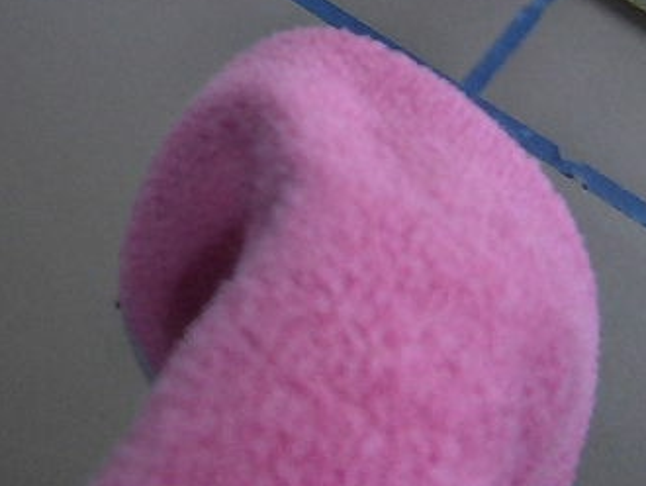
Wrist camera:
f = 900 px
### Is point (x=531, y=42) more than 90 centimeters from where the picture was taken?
no

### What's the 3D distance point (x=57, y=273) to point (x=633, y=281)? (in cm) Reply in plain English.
Roughly 23.5 centimeters.

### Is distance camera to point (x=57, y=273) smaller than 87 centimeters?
yes

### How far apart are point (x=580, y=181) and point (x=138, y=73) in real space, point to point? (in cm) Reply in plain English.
Best guess: 20.0 centimeters.

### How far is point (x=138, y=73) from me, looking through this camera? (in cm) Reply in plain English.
Its depth is about 40.9 centimeters.

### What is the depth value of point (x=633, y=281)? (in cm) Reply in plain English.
37.4 centimeters from the camera.

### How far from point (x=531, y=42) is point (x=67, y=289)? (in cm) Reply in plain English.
I get 23.1 centimeters.

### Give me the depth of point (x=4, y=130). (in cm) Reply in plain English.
40.0 centimeters or so.

